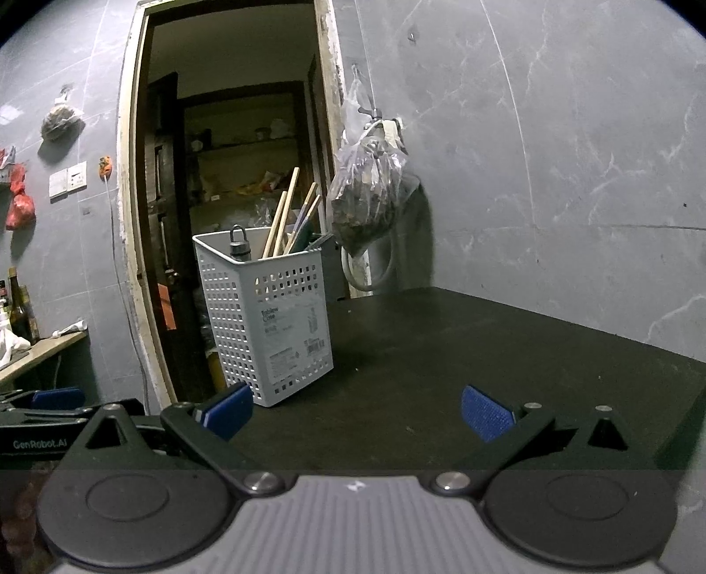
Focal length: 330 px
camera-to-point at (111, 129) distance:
72.6 cm
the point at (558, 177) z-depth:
38.4 cm
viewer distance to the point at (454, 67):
51.9 cm
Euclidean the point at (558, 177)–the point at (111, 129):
122.4 cm
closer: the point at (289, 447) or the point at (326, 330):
The point at (289, 447)
